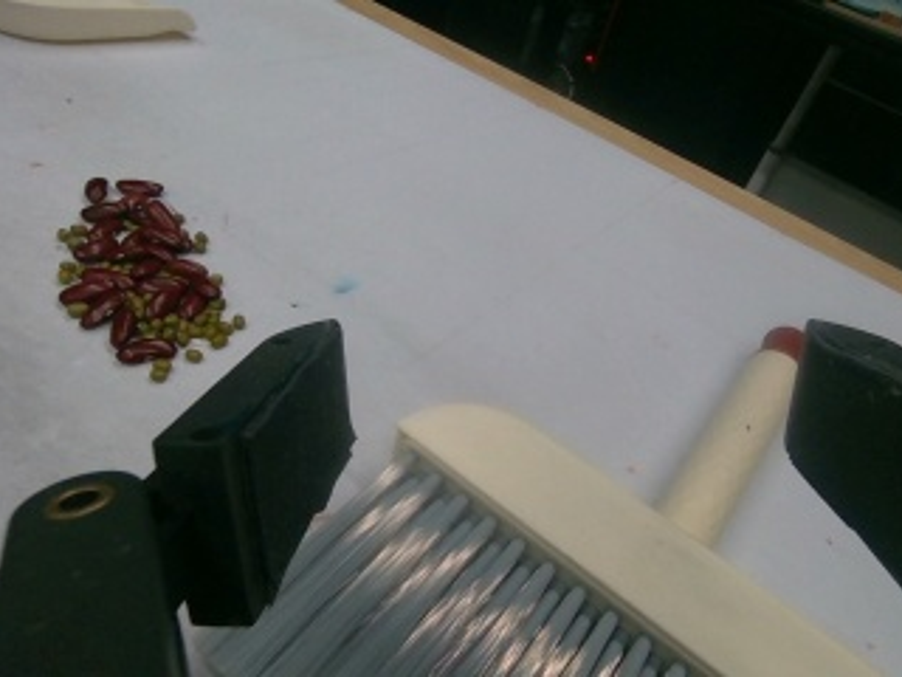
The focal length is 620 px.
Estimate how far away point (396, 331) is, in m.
0.23
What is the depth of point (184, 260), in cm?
22.6
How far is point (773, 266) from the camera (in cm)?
36.6
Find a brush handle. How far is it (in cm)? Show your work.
Location: (717, 466)
Opposite edges: (715, 417), (764, 444)
Apparent span = sqrt((764 - 715)**2 + (444 - 417)**2) = 56 px
True span ~ 2.0 cm
Depth = focal length * true span / apparent span = 620 * 2.0 / 56 = 22.1 cm
